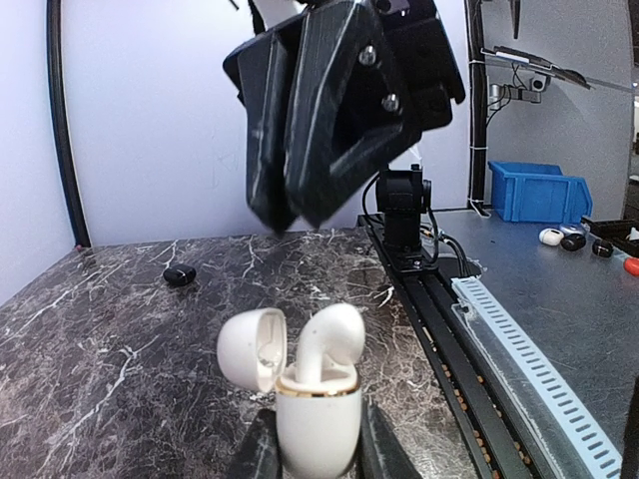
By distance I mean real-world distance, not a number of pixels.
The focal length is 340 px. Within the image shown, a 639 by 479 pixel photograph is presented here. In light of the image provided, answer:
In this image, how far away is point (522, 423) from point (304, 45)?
31.1cm

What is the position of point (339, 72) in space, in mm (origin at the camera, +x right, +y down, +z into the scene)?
(9, -52, 97)

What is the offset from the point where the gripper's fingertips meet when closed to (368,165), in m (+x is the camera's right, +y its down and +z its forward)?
(0.017, -0.079, 0.020)

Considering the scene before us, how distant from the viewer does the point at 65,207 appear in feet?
2.389

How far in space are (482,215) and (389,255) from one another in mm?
335

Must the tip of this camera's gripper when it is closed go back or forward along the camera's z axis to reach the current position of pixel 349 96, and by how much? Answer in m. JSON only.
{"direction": "forward", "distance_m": 0.031}

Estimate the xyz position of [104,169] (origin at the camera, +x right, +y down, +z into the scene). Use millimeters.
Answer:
(-515, -179, 734)

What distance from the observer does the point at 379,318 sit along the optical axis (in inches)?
15.90

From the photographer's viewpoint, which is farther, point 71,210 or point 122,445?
point 71,210

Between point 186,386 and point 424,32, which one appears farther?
point 186,386

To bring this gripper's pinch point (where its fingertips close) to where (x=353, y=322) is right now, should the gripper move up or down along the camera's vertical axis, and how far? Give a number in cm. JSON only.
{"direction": "up", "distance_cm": 3.4}

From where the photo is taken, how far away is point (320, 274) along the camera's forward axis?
52.3 cm

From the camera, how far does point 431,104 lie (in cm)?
13.2

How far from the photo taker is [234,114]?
27.58 inches

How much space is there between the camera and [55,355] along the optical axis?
0.339m

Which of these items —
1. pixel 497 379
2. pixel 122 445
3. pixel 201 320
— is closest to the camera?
pixel 122 445

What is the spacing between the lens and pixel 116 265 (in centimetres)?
60.3

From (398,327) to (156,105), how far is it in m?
0.684

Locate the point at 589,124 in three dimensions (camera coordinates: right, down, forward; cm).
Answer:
(94.0, -39.5, 84.4)

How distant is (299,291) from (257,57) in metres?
0.388

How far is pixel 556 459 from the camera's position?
0.590 feet

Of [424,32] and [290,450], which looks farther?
[424,32]

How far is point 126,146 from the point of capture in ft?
2.350

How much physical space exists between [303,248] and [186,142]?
0.370 m

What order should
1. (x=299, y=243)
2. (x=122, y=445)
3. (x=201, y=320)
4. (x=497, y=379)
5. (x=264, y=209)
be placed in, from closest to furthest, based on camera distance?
(x=264, y=209)
(x=122, y=445)
(x=497, y=379)
(x=201, y=320)
(x=299, y=243)

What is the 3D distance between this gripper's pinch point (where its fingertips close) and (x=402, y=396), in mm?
224

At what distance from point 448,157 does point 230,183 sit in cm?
51.0
